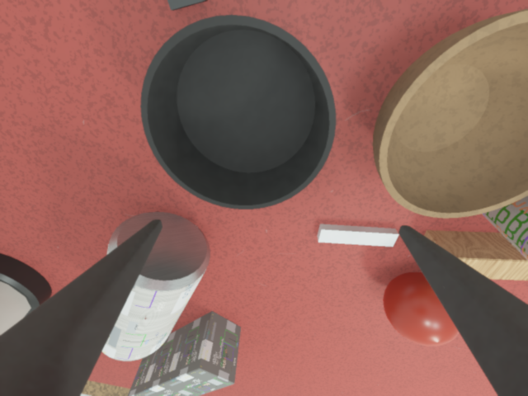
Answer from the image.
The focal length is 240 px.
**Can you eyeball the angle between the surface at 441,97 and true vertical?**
90°

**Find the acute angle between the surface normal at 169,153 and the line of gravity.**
89°

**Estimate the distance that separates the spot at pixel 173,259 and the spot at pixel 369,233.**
14.5 centimetres

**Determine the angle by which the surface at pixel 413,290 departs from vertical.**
2°

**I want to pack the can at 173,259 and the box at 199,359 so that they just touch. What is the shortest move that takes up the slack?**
3.5 centimetres

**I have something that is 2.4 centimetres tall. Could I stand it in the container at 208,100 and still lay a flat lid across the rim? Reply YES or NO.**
YES

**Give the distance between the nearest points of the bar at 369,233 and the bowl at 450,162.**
5.1 centimetres

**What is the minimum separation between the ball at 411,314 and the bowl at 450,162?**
8.3 centimetres

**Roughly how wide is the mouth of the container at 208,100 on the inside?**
8.3 centimetres

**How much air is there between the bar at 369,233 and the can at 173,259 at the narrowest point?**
8.6 centimetres

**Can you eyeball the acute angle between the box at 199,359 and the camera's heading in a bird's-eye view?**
44°

